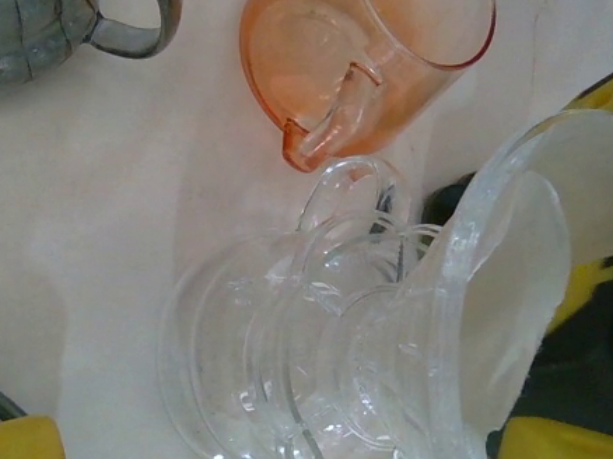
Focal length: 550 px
The estimated depth of the spot at (x=389, y=98) from the camera is 23.3 centimeters.
The estimated depth of the spot at (x=11, y=48) from the camera is 19.1 centimeters.
The estimated depth of the tipped orange cup at (x=371, y=31) from the camera is 21.1 centimeters.
The estimated depth of the spot at (x=305, y=67) from the camera is 25.2 centimeters.
The estimated depth of the spot at (x=223, y=388) from the camera is 24.0 centimeters.
The estimated depth of the spot at (x=276, y=55) from the camera is 26.3 centimeters.
